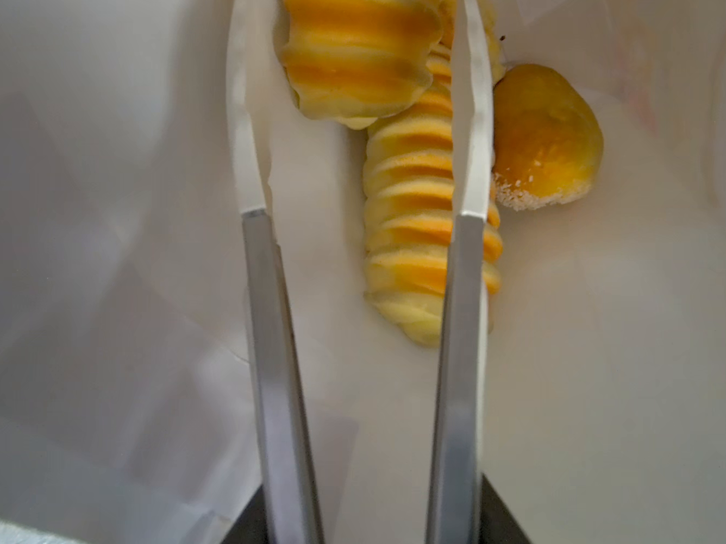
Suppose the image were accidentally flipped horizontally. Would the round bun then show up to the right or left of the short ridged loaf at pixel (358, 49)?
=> Left.
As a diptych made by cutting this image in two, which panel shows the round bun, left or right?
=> Right.
